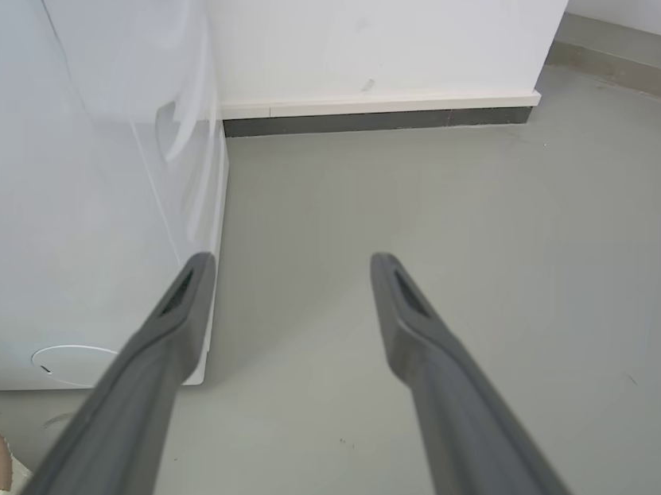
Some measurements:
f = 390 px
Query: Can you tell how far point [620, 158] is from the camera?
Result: Relative to the camera, point [620, 158] sits at a depth of 34.0 inches.
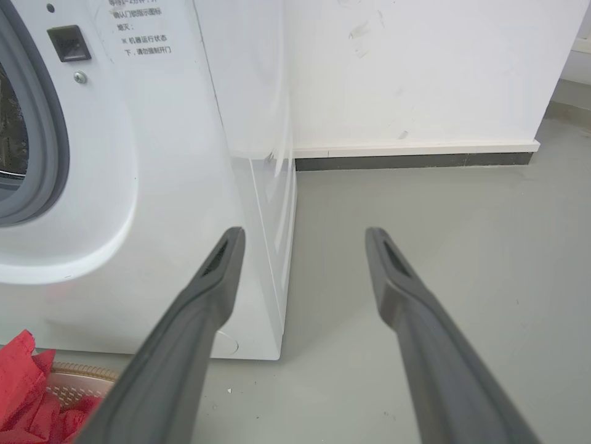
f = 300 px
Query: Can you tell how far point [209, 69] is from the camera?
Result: Relative to the camera, point [209, 69] sits at a depth of 7.8 inches.
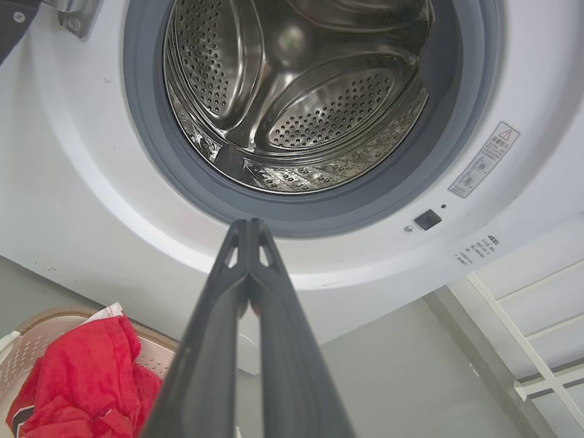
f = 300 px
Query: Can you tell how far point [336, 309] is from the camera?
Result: Relative to the camera, point [336, 309] sits at a depth of 18.2 inches.
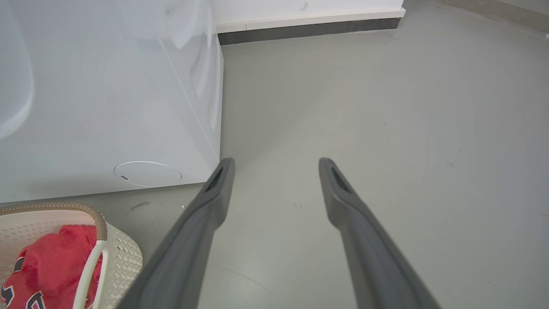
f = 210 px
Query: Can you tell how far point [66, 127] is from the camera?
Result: Relative to the camera, point [66, 127] sits at a depth of 10.7 inches.
